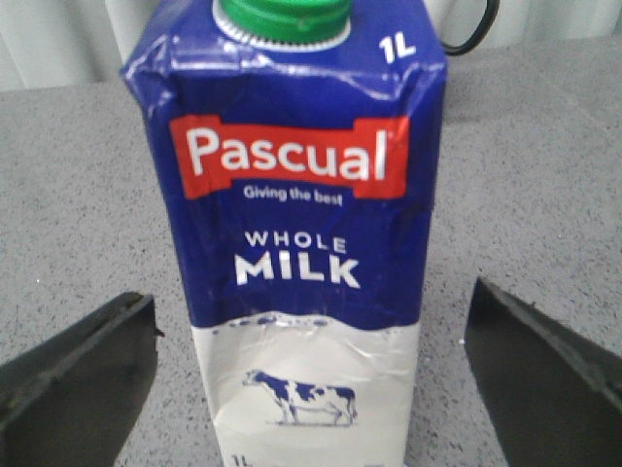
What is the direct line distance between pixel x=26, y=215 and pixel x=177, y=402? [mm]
222 millimetres
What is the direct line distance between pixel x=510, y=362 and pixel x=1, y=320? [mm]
311 millimetres
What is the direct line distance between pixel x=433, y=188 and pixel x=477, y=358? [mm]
40 millimetres
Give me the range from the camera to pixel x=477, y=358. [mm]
107 millimetres
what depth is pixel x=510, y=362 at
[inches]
3.7 inches
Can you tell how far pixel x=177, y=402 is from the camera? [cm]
24.9 centimetres
